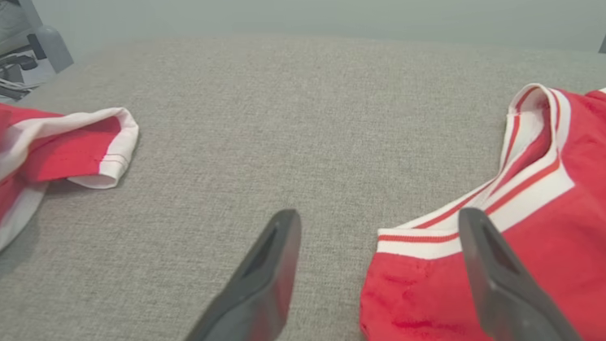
Which has the lower depth value, the surface at (44, 315) or the surface at (265, 138)? Answer: the surface at (44, 315)
Is the surface at (28, 227) or is the surface at (63, 27) the farther one from the camera? Answer: the surface at (63, 27)
Give me the direct distance from the surface at (265, 138) to the surface at (231, 150). No need to be exact. Don't use digits. Answer: two centimetres
